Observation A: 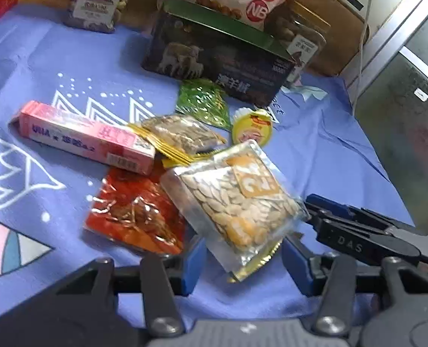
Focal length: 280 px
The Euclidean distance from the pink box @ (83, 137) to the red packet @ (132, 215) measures 3 inches.
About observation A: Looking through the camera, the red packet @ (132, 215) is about 7 inches away.
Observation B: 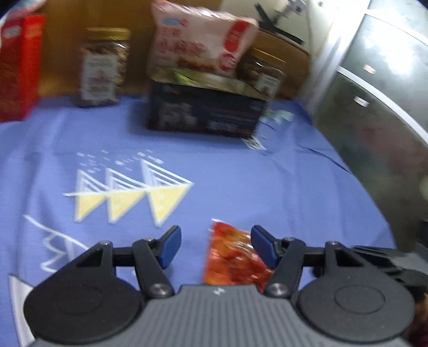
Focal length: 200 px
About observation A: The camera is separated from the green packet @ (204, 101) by 13 inches.
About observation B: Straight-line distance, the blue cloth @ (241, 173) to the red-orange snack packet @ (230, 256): 6 inches.
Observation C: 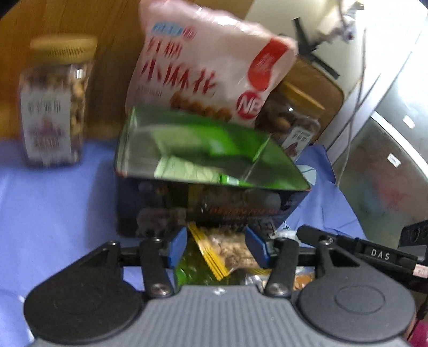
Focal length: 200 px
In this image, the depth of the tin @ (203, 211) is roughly 7 inches.
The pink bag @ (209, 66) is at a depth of 8 inches.
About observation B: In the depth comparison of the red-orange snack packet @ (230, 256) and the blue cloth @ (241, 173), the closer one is the red-orange snack packet.
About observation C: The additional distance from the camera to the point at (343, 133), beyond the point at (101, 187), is 11 inches.
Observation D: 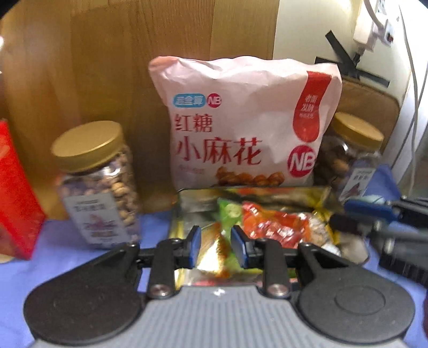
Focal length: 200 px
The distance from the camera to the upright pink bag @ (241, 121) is 8 inches.
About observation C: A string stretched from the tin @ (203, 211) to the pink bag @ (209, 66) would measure 7 inches.
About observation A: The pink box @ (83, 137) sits 8 inches from the camera.
